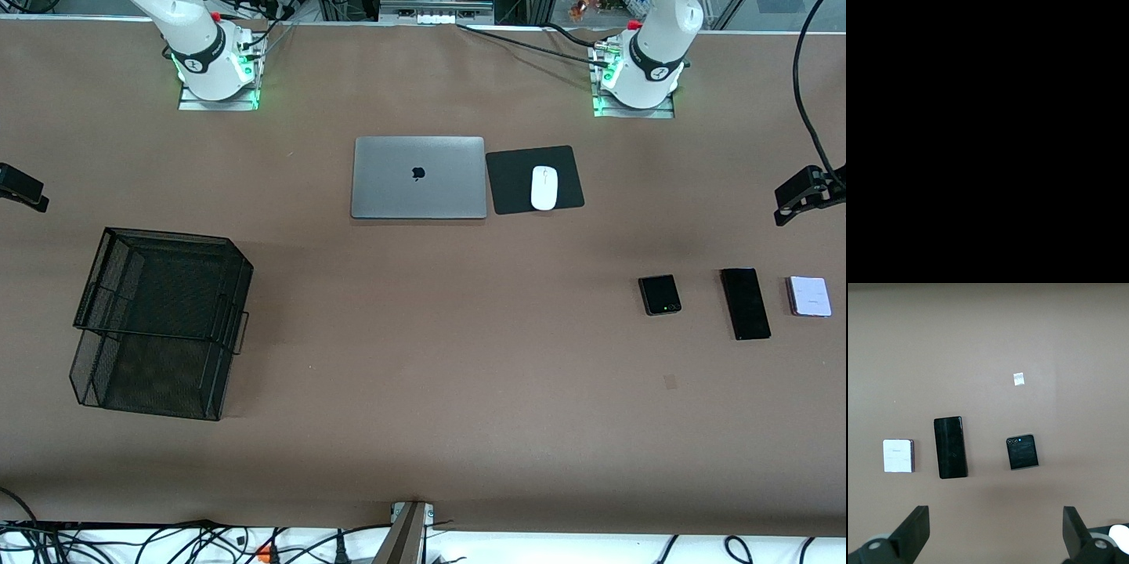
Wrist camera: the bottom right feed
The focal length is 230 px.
The left-right offset of the black flip at pixel (1022,451) with respect to the end effector is 40 millimeters right.
In the camera picture, the vertical way to aim at the small pale tag at pixel (1018,379) is up.
Compared with the jaws, the small pale tag at pixel (1018,379) is off to the right.
Relative to my fingers, the slab at pixel (951,447) is on my left.
Along where the gripper points, the separation between its tips and the small pale tag at pixel (1018,379) is 416 millimeters.
The approach-axis offset between the TCP and the black flip at pixel (1022,451) is 412 millimeters.
